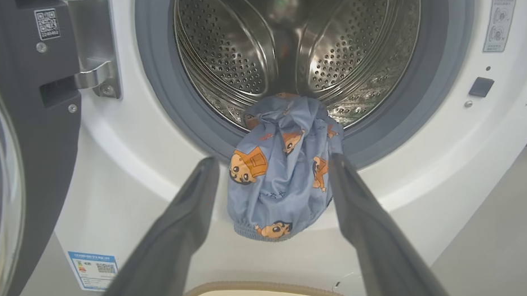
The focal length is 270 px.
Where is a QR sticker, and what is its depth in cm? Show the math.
Location: (47, 23)
Opposite edges: (44, 9), (51, 38)
Size in the image = sqrt((51 - 44)^2 + (38 - 9)^2) = 30 px
Real size: about 2.0 cm
Depth = focal length * real size / size in the image = 270 * 2.0 / 30 = 18.0 cm
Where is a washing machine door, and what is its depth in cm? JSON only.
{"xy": [52, 153], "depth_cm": 21.1}
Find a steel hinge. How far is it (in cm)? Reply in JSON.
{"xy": [89, 18], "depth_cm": 22.0}
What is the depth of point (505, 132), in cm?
30.7
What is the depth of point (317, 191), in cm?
30.7
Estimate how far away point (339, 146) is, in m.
0.348
